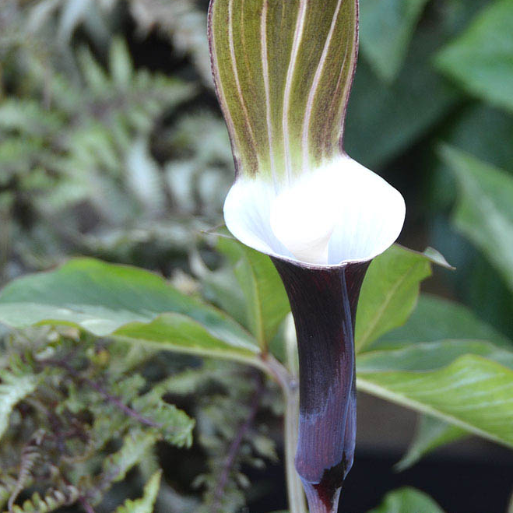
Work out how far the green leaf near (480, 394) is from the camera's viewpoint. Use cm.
37.9 centimeters
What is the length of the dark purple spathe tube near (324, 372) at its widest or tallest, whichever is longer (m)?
0.071 meters
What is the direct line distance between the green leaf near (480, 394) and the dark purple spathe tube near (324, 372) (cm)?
7.0 centimeters
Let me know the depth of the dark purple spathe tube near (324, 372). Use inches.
13.2 inches
